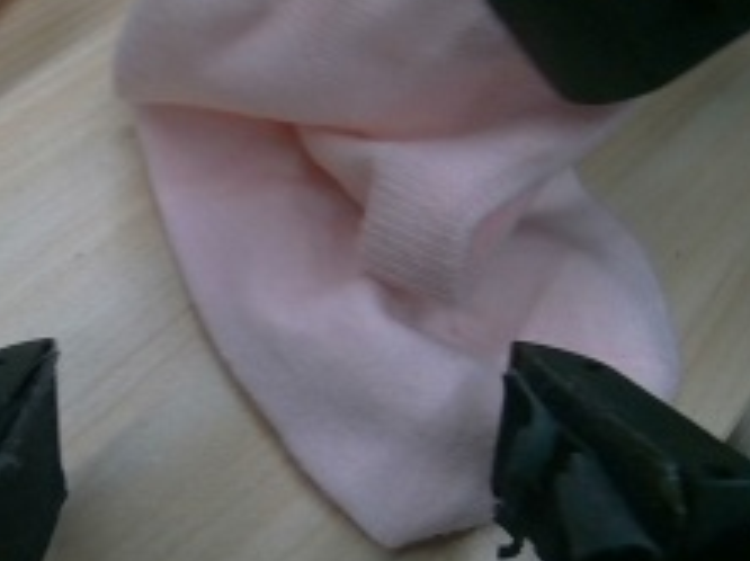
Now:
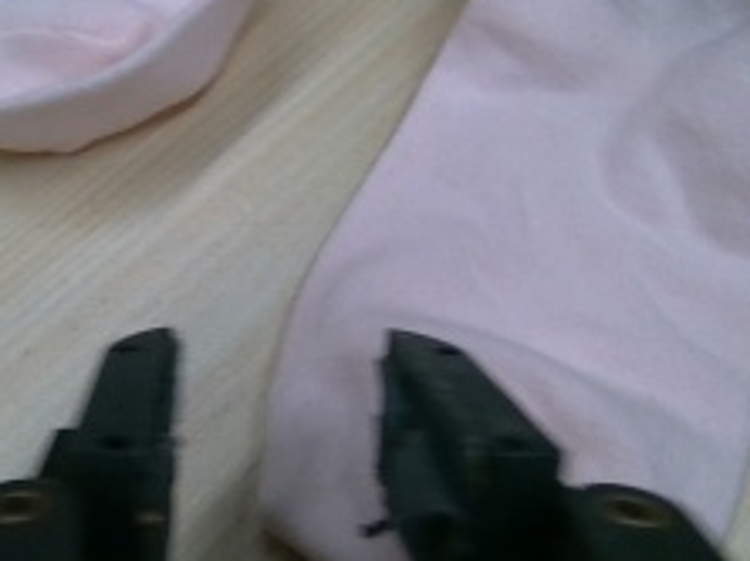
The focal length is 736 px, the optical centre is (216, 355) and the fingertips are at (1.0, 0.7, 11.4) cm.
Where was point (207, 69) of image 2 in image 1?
out of view
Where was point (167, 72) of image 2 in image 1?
out of view
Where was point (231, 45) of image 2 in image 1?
out of view
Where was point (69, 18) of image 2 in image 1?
out of view
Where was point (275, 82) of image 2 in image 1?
[46, 45]
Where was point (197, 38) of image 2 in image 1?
out of view
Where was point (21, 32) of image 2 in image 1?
out of view
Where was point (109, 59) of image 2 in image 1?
out of view
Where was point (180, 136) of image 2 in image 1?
out of view
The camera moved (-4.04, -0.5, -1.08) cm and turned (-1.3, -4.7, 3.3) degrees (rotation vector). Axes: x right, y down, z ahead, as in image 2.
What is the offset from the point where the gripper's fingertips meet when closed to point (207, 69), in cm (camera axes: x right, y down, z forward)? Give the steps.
Match in image 1: out of view, so can't triangulate
Depth ≈ 15.5 cm
Right of the camera = (x − centre x) × depth / focal length = (207 − 216) × 15.5 / 736 = -0.2 cm
Down from the camera = (y − centre y) × depth / focal length = (69 − 355) × 15.5 / 736 = -6.0 cm
From the fingertips = (right, down, depth) − fingertips = (-0.2, -6.0, 15.5) − (1.0, 0.7, 11.4) = (-1.2, -6.7, 4.1) cm
Is that point where the fingertips would close? no
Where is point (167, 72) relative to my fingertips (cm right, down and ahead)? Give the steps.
Match in image 1: out of view, so can't triangulate
Depth ≈ 14.3 cm
Right of the camera = (x − centre x) × depth / focal length = (167 − 216) × 14.3 / 736 = -1.0 cm
Down from the camera = (y − centre y) × depth / focal length = (72 − 355) × 14.3 / 736 = -5.5 cm
From the fingertips = (right, down, depth) − fingertips = (-1.0, -5.5, 14.3) − (1.0, 0.7, 11.4) = (-2.0, -6.2, 2.9) cm
Is that point where the fingertips would close? no
